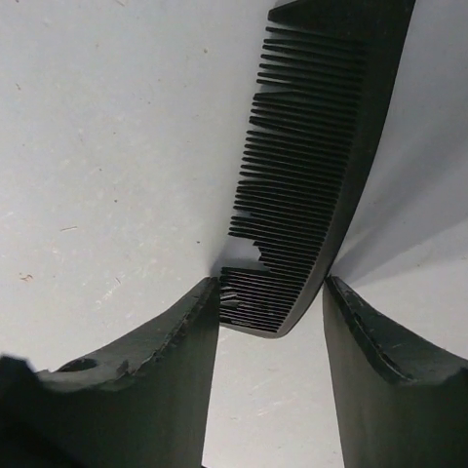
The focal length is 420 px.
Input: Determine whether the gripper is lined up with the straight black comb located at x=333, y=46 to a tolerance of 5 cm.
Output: no
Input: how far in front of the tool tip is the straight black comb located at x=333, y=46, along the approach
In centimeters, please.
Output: 1.7 cm
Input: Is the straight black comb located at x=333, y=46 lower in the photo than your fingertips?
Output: no
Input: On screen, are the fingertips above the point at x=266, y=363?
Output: yes
